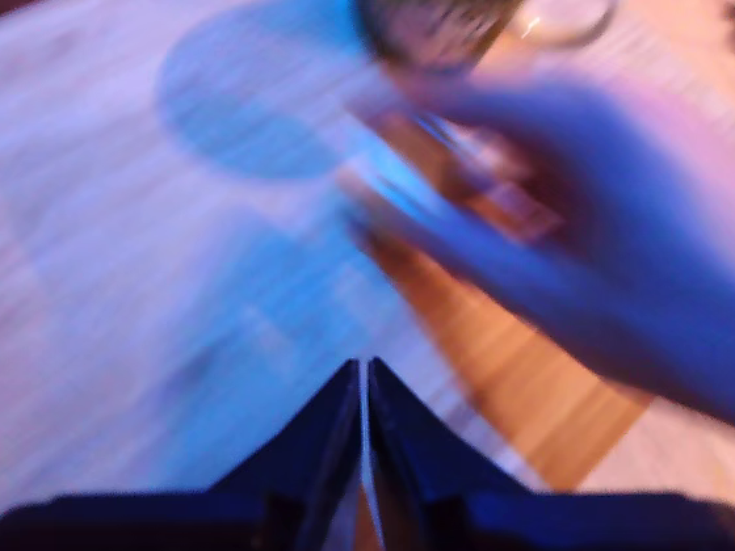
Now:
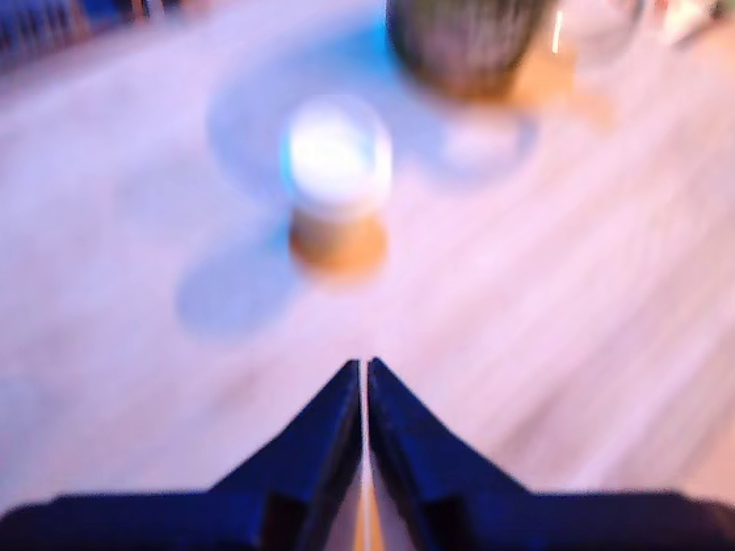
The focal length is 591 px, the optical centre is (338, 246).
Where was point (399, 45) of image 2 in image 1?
[368, 13]
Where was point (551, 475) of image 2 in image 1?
hidden
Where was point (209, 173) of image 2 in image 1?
[164, 139]
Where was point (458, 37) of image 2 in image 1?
[428, 18]
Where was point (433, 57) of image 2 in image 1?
[401, 32]
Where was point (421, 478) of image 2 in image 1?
on the gripper
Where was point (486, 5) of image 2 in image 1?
out of view
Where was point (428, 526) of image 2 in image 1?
on the gripper
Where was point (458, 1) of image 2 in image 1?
out of view
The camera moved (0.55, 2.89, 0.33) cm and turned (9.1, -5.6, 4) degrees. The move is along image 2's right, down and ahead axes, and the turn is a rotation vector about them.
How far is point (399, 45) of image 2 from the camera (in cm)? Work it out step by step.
Same point in image 1: (368, 13)
Lens distortion: small
Without the rotation = (368, 13) rotated by (-9.1, 5.6, -4) degrees = (411, 111)
Disparity in y = 111 - 45 = 66 px
Pixels from centre = 111 - 246 = -135 px
Depth = (focal length × move down - pixels from centre × move ahead) / disparity = (591 × 2.89 - (-135) × 0.33) / 66 = (1707.99 - (-44.55)) / 66 = 1752.54 / 66 = 26.6 cm
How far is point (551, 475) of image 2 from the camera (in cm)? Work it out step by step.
Same point in image 1: hidden, so can't triangulate
Depth ≈ 18.5 cm
